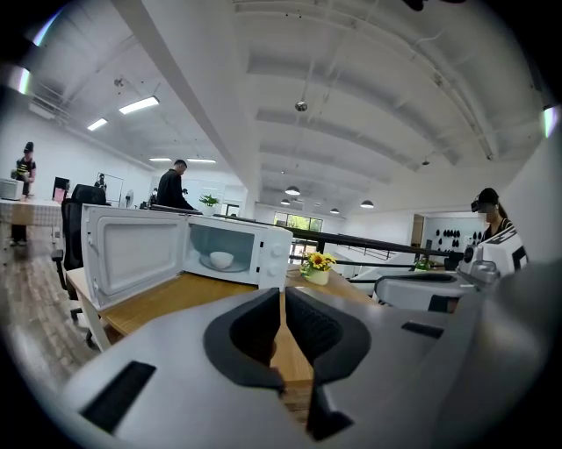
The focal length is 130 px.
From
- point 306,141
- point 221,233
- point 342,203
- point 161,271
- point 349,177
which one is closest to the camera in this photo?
point 161,271

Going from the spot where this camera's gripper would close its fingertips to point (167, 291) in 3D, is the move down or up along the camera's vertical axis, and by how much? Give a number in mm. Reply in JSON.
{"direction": "down", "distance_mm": 166}

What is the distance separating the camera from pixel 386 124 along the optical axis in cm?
219.8

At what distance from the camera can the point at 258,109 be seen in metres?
2.624

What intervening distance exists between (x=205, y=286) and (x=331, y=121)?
3899mm

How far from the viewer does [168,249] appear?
387 mm

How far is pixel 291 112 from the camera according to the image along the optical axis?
2.650m

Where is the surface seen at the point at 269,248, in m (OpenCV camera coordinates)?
(-0.044, 0.087, 0.479)

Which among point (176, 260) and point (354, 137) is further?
point (354, 137)

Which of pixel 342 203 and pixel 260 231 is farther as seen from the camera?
pixel 342 203

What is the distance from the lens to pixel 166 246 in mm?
378

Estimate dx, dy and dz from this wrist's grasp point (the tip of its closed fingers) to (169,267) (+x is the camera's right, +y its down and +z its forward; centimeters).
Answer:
(-42.1, 10.4, 28.6)

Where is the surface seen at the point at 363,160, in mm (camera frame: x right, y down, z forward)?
(2841, -2234, 3854)

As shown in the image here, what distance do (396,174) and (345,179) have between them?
6.810ft

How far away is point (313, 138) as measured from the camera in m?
3.414

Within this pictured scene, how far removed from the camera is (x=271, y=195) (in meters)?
6.542

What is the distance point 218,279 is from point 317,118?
3.749m

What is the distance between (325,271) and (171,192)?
180.9cm

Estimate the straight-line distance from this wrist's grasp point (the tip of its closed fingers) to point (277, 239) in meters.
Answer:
0.370

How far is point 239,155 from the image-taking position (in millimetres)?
2707

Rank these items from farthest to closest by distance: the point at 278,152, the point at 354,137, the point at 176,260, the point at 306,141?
1. the point at 278,152
2. the point at 306,141
3. the point at 354,137
4. the point at 176,260

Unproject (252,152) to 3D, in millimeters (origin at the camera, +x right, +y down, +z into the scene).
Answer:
(-866, -2209, 3671)

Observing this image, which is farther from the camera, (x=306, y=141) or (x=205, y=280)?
(x=306, y=141)

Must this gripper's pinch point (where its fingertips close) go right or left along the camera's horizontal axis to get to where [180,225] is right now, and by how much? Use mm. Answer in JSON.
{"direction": "left", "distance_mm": 391}

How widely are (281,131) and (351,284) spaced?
13.288 feet

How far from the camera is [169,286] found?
36.1cm

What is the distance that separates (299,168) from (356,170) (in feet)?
7.302
